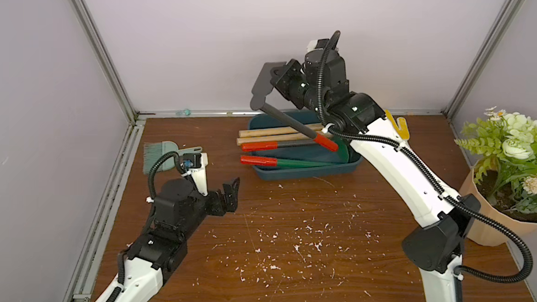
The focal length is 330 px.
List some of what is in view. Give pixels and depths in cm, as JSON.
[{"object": "green artificial flower plant", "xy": [515, 159], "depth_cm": 73.3}]
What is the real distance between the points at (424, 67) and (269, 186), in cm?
64.1
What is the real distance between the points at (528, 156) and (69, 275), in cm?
118.1
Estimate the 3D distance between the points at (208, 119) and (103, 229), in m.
0.498
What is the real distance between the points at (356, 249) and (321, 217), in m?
0.128
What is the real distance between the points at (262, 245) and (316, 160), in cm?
32.7
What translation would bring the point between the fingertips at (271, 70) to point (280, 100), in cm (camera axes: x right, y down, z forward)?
1.9, 7.4, -3.7
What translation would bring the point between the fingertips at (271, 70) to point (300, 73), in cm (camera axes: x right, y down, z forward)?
5.7, 2.5, -8.6
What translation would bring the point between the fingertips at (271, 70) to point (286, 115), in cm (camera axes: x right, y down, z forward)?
3.8, 9.6, 7.0
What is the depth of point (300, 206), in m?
0.990
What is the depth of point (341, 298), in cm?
82.9
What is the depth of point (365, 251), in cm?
90.3
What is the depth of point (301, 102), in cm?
64.9
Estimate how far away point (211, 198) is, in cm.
70.6
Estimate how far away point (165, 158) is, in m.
0.566
